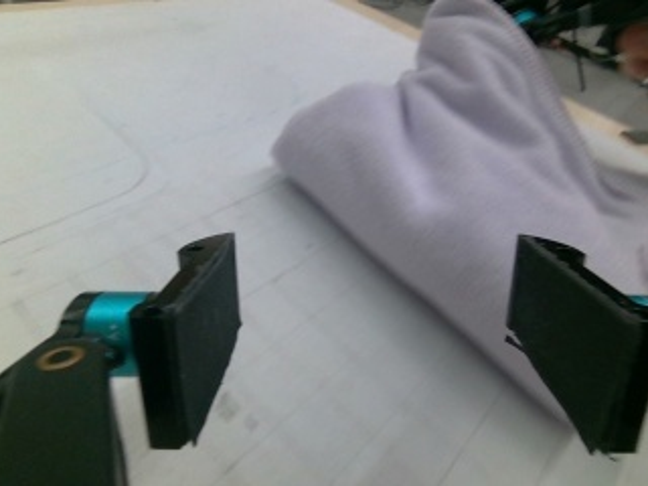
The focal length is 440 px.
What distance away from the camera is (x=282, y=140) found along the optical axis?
21.6 centimetres

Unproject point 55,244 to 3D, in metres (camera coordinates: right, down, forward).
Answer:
(-0.109, 0.000, 0.179)

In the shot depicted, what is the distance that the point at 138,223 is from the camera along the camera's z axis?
19.5 cm

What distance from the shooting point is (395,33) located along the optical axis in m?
0.460

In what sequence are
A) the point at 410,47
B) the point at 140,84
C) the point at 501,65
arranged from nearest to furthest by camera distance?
the point at 501,65 → the point at 140,84 → the point at 410,47

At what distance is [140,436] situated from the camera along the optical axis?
133 mm

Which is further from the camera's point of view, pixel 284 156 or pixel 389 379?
pixel 284 156

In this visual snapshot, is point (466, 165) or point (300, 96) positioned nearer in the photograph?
point (466, 165)

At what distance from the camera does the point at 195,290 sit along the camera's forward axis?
0.258ft

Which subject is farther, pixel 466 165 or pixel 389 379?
pixel 466 165

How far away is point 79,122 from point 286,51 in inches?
7.35

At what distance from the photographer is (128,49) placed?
0.315 meters

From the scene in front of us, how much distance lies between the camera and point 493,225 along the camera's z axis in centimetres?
17.4

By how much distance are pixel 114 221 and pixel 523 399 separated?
0.603ft

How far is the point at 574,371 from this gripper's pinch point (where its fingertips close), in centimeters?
5.0

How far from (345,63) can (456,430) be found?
310 mm

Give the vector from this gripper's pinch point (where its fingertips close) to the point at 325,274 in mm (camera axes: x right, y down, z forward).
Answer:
(-11, 6, 81)

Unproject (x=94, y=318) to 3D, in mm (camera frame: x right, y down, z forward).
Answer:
(-40, 13, 78)

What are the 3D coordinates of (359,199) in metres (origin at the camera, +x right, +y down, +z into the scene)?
(0.016, -0.019, 0.197)

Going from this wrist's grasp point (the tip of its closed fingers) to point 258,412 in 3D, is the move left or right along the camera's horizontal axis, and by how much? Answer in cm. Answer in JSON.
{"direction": "left", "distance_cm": 3.3}

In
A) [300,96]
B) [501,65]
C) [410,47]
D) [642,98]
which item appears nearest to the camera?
[501,65]

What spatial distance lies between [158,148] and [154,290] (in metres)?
0.098

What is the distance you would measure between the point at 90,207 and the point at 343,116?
122mm

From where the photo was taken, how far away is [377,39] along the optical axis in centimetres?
43.3

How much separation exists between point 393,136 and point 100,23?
27.2cm

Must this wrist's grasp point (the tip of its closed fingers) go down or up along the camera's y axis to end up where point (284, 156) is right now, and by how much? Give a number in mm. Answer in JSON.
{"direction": "up", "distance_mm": 50}

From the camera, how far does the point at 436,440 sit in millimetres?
149
